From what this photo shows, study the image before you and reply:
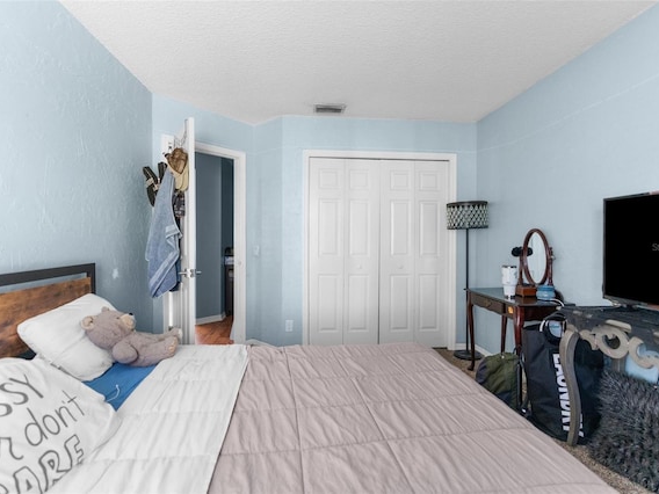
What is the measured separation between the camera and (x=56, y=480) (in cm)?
84

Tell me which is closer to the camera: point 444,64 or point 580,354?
point 580,354

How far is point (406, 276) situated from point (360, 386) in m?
2.38

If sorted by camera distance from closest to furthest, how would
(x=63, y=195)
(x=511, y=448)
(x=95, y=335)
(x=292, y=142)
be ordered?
1. (x=511, y=448)
2. (x=95, y=335)
3. (x=63, y=195)
4. (x=292, y=142)

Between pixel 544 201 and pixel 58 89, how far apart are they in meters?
3.34

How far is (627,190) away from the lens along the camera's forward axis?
80.8 inches

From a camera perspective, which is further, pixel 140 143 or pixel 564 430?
pixel 140 143

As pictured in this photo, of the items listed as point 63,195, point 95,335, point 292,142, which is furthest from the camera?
point 292,142

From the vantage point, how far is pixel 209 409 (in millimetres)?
1215

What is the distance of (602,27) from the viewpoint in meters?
2.07

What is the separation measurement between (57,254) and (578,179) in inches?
130

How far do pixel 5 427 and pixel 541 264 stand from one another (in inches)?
125

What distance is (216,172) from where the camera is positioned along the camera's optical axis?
4863 millimetres

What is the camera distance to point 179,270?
2.50 metres

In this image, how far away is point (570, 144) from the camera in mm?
2460

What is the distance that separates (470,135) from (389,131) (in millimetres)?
905

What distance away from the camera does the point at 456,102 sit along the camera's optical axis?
316 centimetres

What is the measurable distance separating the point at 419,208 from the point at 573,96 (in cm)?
161

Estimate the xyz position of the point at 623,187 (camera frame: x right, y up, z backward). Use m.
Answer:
(1.78, 0.36, -2.08)

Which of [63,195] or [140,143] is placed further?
[140,143]

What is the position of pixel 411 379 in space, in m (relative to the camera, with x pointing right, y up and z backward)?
(0.37, -0.60, -1.52)

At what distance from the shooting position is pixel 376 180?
3.65 meters

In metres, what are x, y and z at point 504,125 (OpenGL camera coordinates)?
(1.65, 1.15, -3.23)
